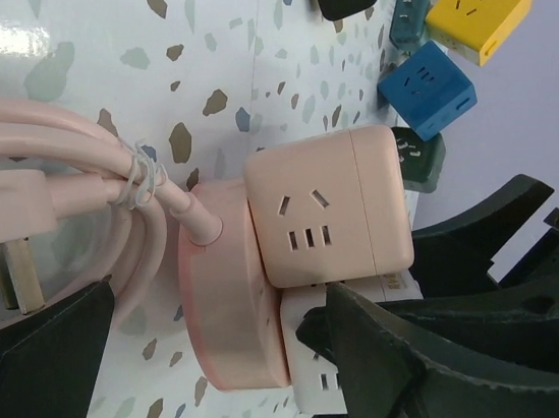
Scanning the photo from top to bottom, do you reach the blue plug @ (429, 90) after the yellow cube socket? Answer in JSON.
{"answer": "yes"}
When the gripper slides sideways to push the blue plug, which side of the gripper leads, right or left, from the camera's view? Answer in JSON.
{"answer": "right"}
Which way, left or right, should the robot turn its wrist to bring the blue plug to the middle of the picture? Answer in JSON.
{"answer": "right"}
